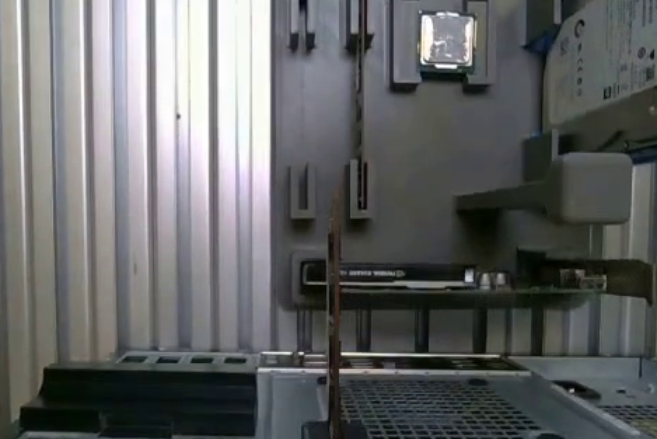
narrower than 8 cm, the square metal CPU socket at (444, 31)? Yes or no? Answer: Yes.
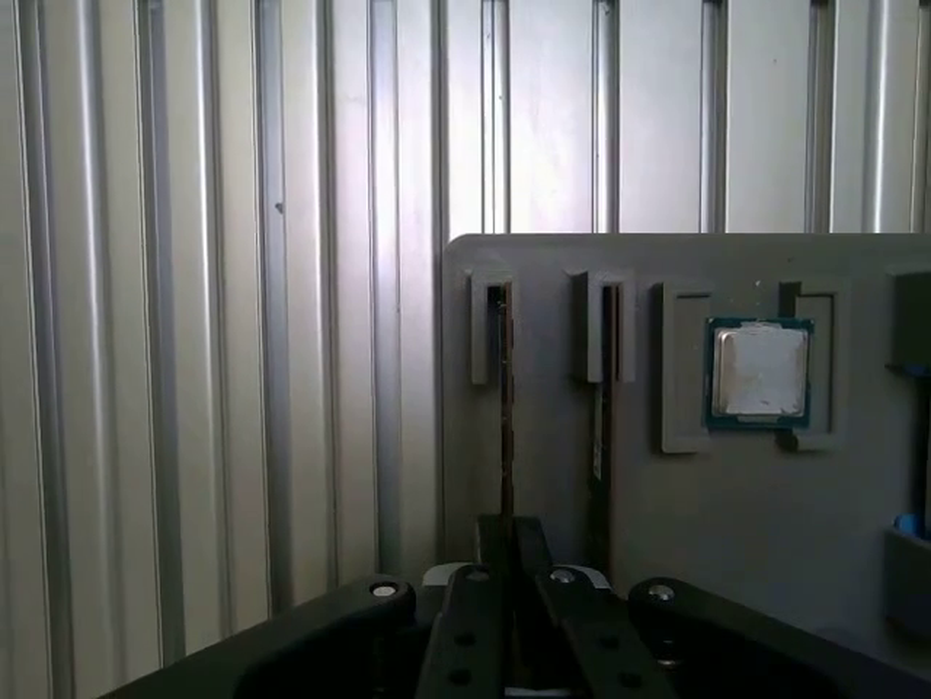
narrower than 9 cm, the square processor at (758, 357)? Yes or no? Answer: Yes.
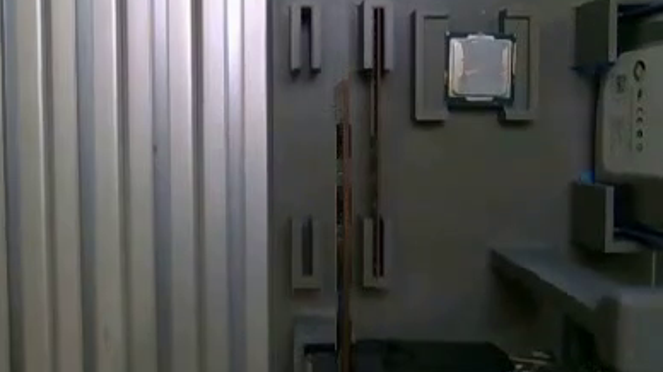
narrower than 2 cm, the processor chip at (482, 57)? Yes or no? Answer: No.
